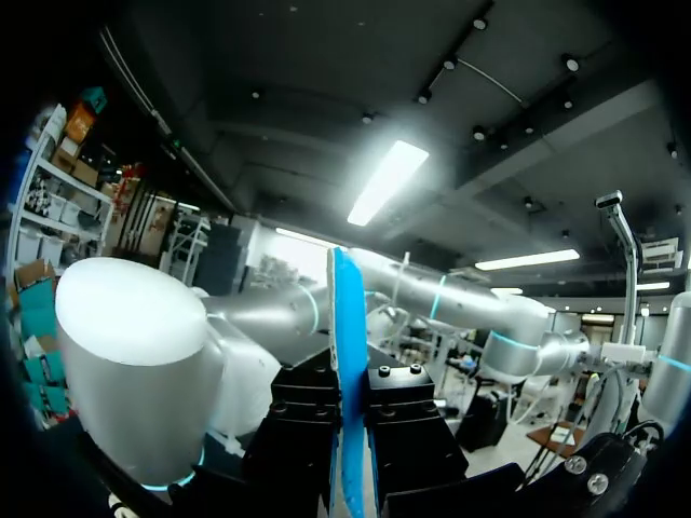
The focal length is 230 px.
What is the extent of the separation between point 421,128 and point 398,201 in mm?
1460

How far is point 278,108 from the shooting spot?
2.088 m

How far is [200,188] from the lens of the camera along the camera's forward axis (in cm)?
367.8

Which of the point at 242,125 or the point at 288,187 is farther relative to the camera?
the point at 288,187

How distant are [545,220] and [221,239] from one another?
421.7 centimetres

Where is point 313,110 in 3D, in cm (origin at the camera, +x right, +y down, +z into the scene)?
(-42.4, -169.9, 206.5)

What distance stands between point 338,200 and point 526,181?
2.980 m

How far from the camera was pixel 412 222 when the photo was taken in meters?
3.432

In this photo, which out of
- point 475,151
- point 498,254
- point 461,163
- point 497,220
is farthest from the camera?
point 498,254

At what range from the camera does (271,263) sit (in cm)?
471.4

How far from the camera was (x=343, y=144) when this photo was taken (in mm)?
2527

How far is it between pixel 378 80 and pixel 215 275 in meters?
2.203

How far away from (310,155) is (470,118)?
82.78 inches

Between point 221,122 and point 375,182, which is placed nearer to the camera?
point 375,182

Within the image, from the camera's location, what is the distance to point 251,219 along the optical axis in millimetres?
4642

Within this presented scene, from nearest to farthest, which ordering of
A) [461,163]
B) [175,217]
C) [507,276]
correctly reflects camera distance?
[461,163] < [175,217] < [507,276]

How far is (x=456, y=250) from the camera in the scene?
442.2 centimetres

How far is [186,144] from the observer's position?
2.338m

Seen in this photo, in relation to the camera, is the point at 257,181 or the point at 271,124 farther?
the point at 257,181

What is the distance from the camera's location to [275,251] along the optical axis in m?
4.785

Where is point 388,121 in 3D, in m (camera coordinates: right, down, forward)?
(0.370, -1.490, 2.006)

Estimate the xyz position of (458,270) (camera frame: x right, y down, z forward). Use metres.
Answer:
(2.319, 0.107, 4.633)

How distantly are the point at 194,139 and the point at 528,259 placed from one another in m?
5.422
